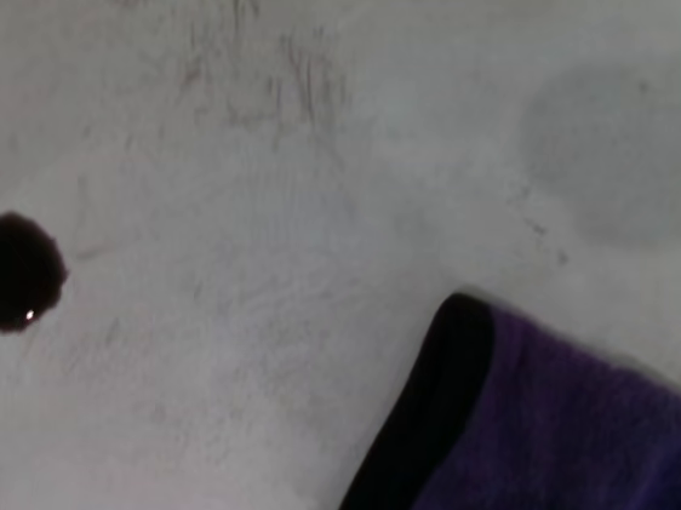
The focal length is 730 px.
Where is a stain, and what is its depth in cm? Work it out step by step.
Location: (26, 268)
Opposite edges: (33, 222), (33, 321)
Apparent size = 321 - 222 = 99 px
Actual size ≈ 2.5 cm
Depth = focal length · actual size / apparent size = 730 · 2.5 / 99 = 18.4 cm
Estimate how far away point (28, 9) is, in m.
0.194
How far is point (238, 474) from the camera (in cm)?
18.2
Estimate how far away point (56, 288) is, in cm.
18.5
